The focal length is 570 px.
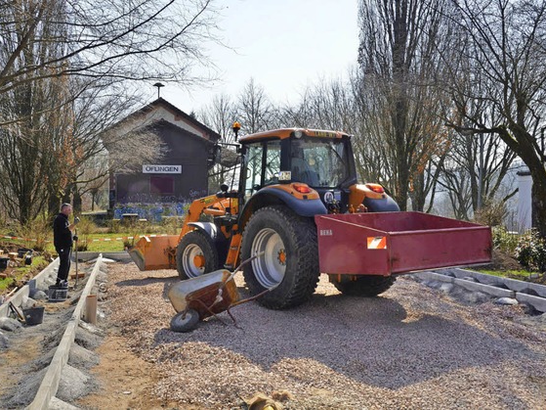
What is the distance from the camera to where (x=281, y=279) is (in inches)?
318

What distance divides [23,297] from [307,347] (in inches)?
207

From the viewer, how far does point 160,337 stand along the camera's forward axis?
6738mm

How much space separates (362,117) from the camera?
23.5 m

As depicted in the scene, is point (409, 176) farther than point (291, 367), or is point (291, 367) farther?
point (409, 176)

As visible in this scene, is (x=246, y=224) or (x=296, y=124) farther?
(x=296, y=124)

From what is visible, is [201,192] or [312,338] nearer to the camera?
[312,338]

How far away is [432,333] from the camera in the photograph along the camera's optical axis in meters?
6.62

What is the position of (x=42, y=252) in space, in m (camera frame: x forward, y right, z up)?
(15.36, -6.20, -1.29)

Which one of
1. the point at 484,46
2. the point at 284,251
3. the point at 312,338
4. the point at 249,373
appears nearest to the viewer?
the point at 249,373

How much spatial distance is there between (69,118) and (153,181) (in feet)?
45.0

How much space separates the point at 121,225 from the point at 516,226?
1575 cm

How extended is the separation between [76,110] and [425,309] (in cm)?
1795

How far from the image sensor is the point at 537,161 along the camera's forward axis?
12.8 m

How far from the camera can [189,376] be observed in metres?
5.27

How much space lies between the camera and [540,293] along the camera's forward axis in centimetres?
917

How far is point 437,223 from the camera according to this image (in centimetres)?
810

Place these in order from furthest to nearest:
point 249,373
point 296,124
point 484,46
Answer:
point 296,124 → point 484,46 → point 249,373

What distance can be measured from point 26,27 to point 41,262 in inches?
315

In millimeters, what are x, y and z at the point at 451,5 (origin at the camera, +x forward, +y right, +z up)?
(14982, 4656, 5191)

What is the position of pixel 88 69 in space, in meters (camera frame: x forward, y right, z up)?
(7.08, -2.29, 1.67)

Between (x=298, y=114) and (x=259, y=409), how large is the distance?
26.0 metres

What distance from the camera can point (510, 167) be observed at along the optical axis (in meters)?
32.7
